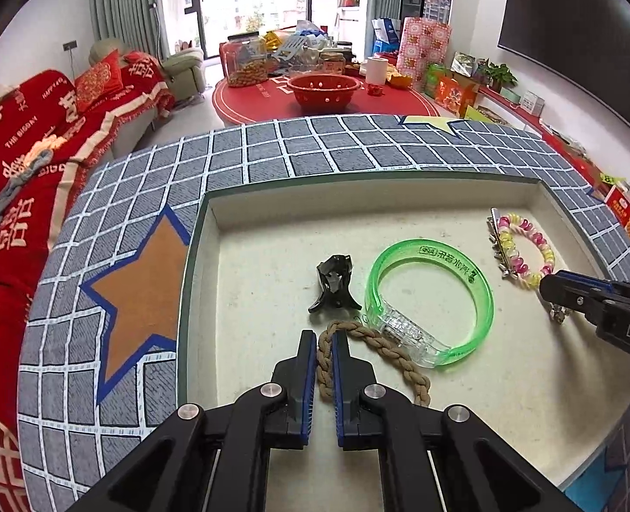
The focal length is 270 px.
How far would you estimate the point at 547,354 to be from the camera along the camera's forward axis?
0.115 metres

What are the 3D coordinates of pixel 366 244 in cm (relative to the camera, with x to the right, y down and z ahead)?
(3.3, -0.8, 17.1)

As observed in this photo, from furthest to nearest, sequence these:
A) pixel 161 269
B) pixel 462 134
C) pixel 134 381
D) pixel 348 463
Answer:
1. pixel 462 134
2. pixel 161 269
3. pixel 134 381
4. pixel 348 463

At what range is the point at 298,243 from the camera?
0.173m

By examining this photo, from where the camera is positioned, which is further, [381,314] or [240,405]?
[381,314]

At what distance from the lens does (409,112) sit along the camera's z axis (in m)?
0.625

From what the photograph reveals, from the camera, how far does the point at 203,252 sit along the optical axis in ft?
0.472

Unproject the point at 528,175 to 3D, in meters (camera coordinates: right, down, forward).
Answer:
(0.267, -0.106, 0.249)

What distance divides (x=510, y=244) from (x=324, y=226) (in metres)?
0.134

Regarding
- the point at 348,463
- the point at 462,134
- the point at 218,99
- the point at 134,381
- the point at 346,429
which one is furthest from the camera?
the point at 218,99

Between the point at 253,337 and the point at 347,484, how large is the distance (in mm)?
89

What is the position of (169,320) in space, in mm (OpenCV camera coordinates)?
(-89, 38, 143)

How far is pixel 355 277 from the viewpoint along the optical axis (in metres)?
0.156

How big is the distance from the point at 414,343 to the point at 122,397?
165 millimetres

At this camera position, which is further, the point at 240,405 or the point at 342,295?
the point at 342,295

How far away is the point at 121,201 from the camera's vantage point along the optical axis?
0.730ft

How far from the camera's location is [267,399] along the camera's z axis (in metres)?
0.068

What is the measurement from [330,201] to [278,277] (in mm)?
62

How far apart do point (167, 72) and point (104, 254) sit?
2175 millimetres

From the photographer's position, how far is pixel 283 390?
0.237ft

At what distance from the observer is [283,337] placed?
13.4 cm

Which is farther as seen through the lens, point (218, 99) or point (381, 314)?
point (218, 99)
